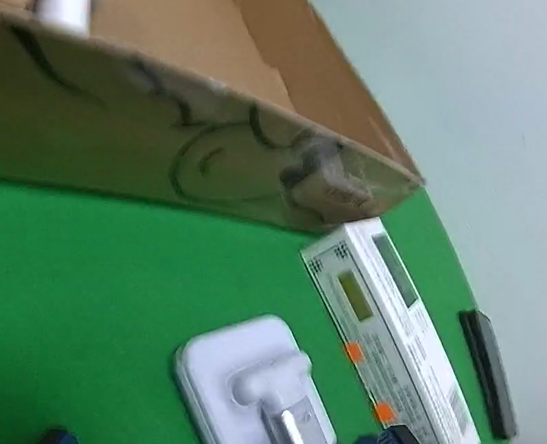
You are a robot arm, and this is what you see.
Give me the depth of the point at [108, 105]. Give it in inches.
Somewhere near 4.8 inches.
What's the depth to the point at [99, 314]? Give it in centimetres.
13.4 centimetres.
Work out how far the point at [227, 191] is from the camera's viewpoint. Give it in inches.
Looks like 7.8 inches.
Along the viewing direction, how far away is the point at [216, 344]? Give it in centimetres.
I'd estimate 15.0 centimetres.
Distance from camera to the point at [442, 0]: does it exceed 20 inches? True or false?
true
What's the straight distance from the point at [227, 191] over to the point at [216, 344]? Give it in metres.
Looks like 0.077 metres.
